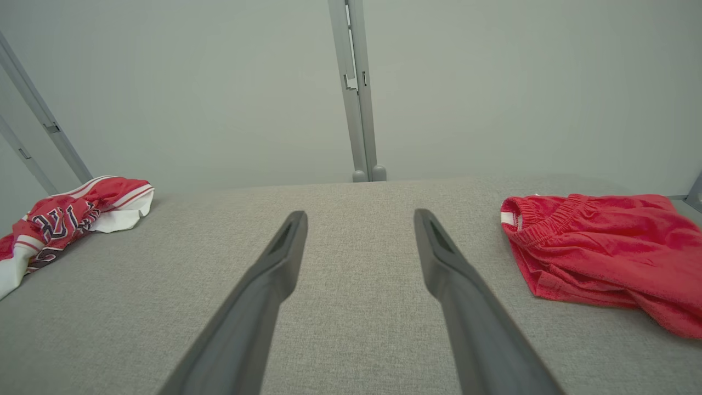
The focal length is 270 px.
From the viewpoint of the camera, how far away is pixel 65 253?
1.295ft

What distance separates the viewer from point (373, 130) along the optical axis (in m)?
0.726

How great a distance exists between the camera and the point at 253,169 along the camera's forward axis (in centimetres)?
82.4

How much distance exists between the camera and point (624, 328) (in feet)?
0.659

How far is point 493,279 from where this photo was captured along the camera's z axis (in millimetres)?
255

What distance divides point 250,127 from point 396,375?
2.343 ft

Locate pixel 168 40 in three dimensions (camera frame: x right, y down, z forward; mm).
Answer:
(-455, -391, 656)

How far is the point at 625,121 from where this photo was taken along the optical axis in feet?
2.089

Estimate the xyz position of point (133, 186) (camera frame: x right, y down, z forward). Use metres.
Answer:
(-0.390, -0.017, 0.475)

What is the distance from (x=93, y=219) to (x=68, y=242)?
0.049 metres

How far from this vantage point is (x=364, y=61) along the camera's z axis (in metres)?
0.638

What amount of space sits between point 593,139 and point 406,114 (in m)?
0.483

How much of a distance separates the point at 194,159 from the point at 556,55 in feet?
3.272

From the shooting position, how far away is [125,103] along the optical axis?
759 millimetres

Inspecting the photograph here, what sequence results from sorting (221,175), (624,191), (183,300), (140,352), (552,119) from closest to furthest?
(140,352) → (183,300) → (624,191) → (552,119) → (221,175)

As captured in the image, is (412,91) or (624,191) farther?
(412,91)

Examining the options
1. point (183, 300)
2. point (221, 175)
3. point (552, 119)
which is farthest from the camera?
point (221, 175)

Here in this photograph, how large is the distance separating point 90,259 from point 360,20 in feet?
2.172

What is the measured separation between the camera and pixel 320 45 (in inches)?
24.63

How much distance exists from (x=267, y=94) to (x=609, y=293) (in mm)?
734

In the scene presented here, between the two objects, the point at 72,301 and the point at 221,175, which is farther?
the point at 221,175

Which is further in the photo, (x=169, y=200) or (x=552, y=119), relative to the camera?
(x=552, y=119)

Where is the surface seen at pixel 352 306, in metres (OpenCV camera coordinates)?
(0.002, 0.102, 0.249)
